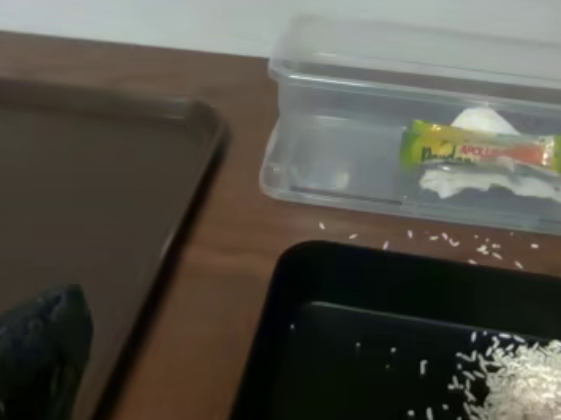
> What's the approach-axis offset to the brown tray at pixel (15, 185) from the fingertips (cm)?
25.1
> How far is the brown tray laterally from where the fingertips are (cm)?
left 23.4
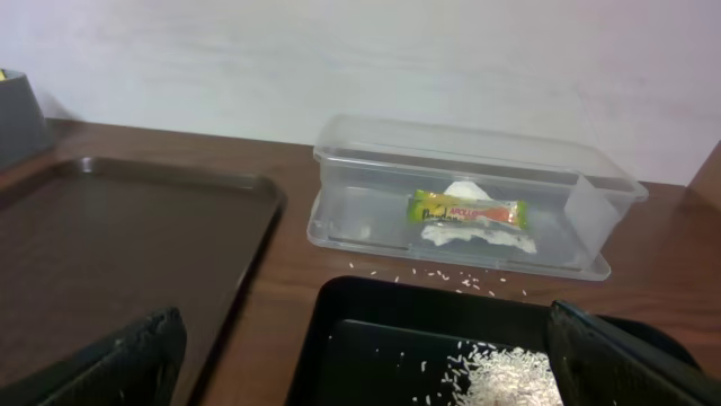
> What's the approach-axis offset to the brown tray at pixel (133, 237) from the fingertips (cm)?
25.0
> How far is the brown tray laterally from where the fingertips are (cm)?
left 23.1
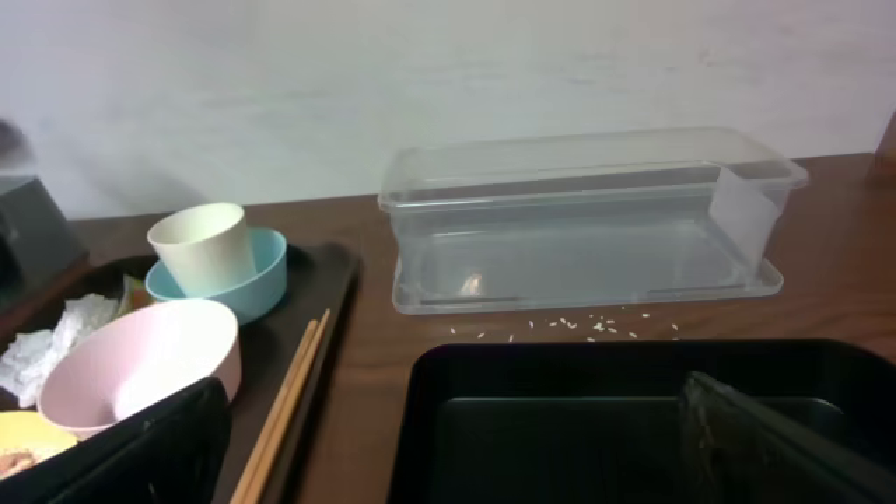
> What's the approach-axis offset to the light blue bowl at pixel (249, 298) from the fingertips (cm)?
25.5
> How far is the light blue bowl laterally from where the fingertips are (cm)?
left 16.4
